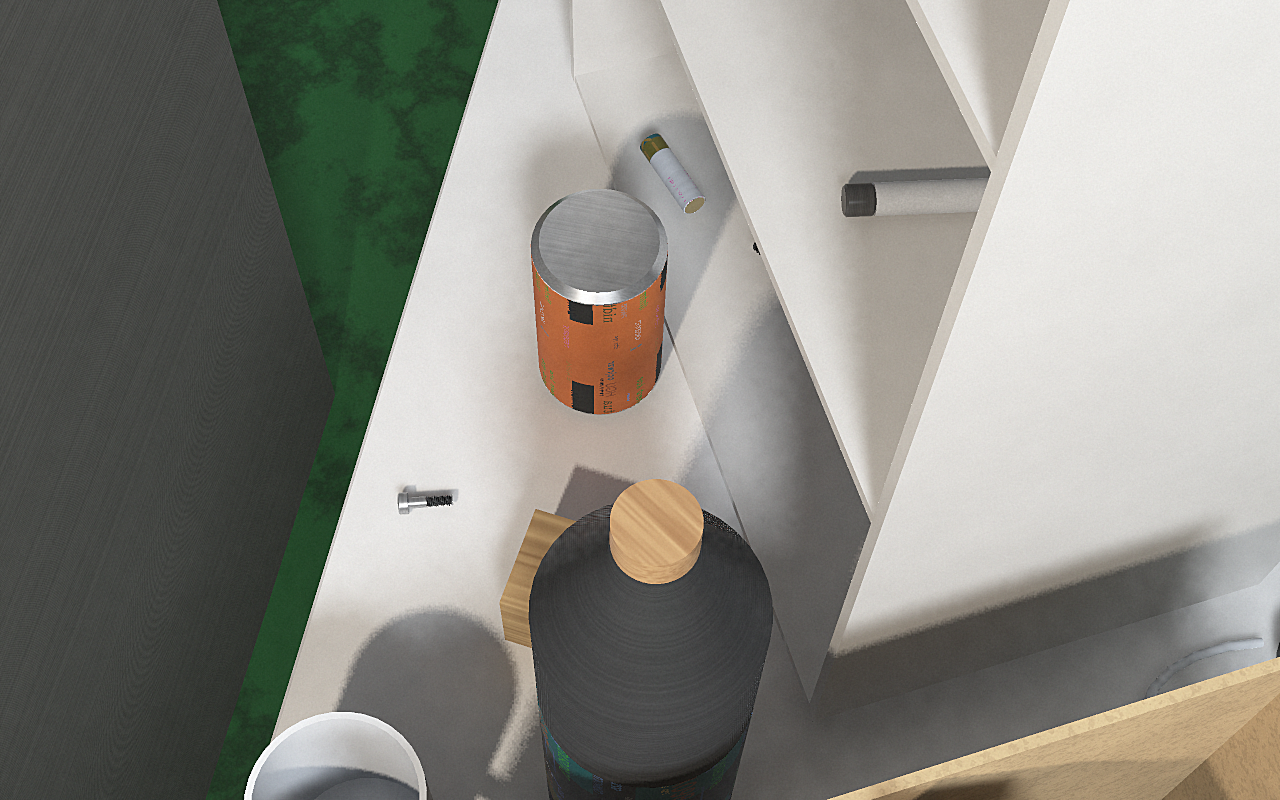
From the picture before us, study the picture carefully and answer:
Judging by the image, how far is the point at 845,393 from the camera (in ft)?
2.159

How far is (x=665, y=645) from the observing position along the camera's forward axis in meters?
0.573

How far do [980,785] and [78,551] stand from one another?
0.840 metres

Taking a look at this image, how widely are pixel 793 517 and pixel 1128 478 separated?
0.801ft

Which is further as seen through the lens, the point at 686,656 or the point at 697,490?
the point at 697,490

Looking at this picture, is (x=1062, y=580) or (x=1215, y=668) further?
(x=1215, y=668)

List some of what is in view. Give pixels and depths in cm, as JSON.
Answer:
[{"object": "can", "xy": [599, 299], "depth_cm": 80.6}, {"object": "bolt", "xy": [421, 502], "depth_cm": 87.8}]

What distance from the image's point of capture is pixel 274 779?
2.446 ft

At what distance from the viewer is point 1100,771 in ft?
2.256

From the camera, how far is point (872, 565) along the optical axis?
0.660m

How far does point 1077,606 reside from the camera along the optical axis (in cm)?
80.3

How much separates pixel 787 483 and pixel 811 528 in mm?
28

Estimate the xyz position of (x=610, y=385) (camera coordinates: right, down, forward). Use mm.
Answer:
(-15, -7, 879)

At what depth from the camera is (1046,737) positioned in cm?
60.8

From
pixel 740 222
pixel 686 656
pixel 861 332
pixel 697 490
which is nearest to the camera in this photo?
pixel 686 656

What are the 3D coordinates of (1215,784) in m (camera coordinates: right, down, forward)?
(0.249, 0.166, 0.739)

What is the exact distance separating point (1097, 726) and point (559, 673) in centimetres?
19.3

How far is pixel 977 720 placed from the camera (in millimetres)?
838
